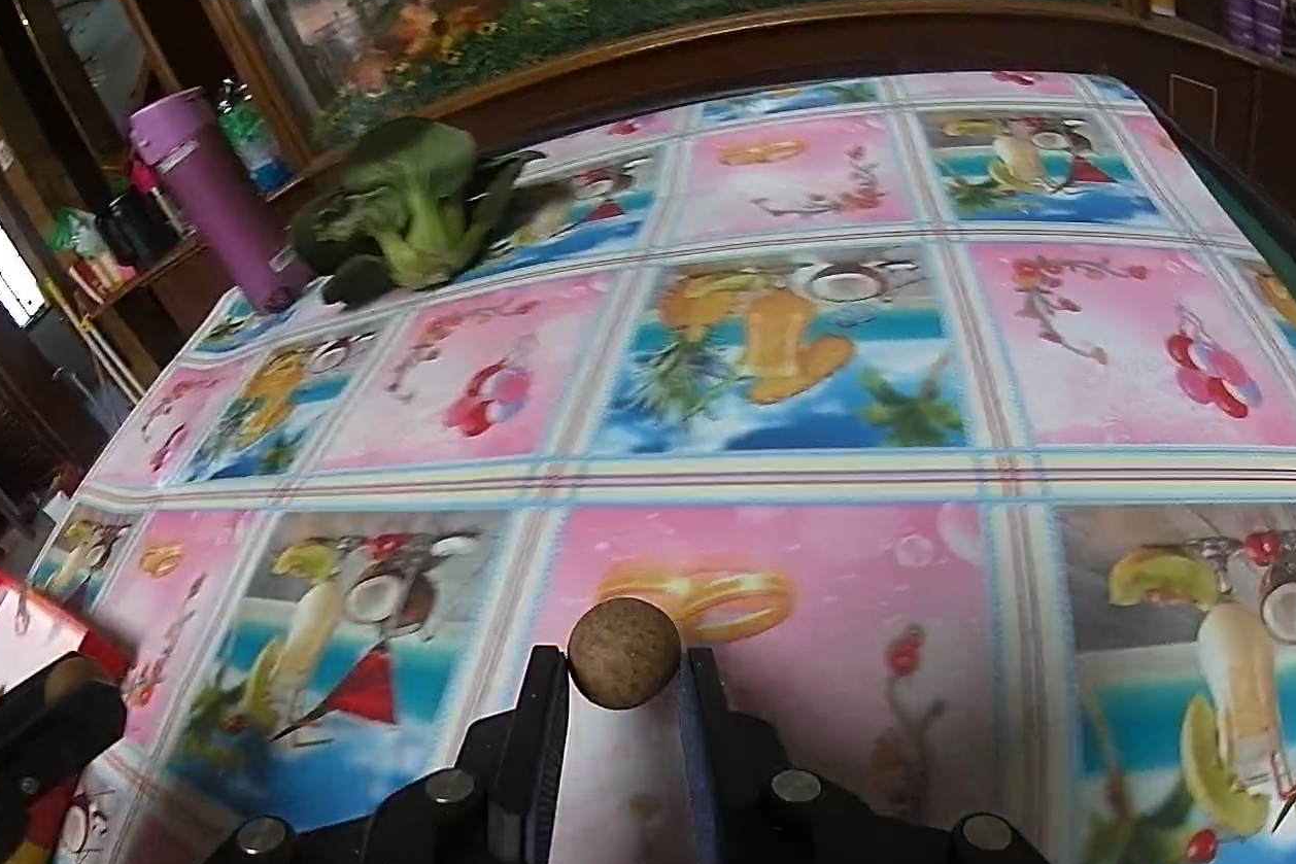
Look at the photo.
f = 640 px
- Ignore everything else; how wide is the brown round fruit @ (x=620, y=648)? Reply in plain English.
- The estimated width of the brown round fruit @ (x=620, y=648) is 2.2 centimetres.
